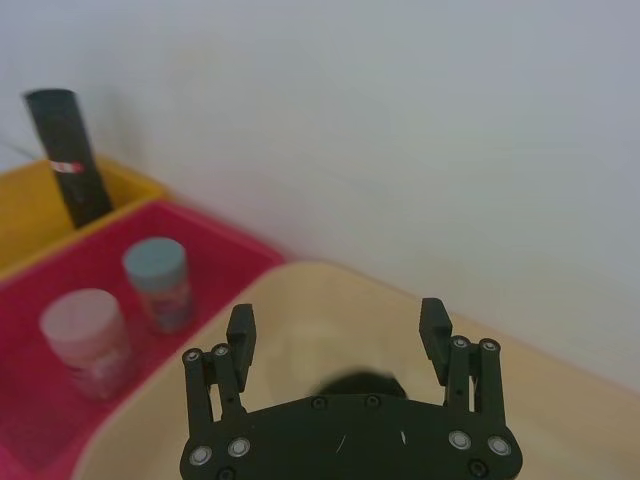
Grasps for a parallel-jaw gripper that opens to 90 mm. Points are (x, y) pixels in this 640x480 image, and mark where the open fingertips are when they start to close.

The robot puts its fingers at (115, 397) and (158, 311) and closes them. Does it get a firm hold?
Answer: No

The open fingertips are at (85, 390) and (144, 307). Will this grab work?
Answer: Yes

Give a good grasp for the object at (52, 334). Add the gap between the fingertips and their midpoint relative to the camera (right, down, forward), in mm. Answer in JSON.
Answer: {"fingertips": [[41, 365], [138, 315]], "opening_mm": 71, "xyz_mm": [-176, 76, 300]}

